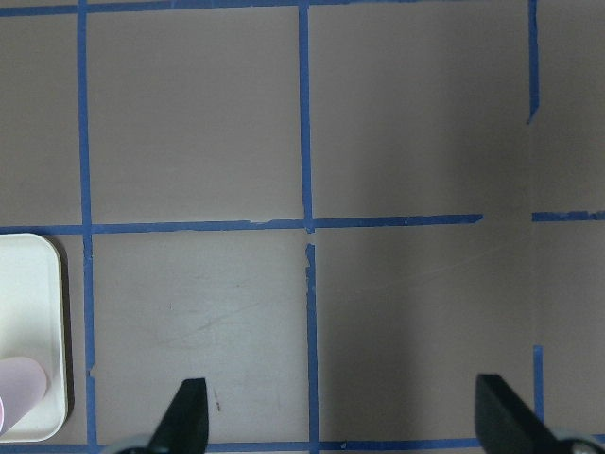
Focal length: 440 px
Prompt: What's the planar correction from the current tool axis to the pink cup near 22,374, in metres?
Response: The in-plane displacement from the gripper axis to the pink cup near 22,374 amounts to 0.300 metres left and 0.120 metres down.

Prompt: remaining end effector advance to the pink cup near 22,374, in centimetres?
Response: In the gripper's forward direction, the gap from the tips to the pink cup near 22,374 measures 26.6 centimetres.

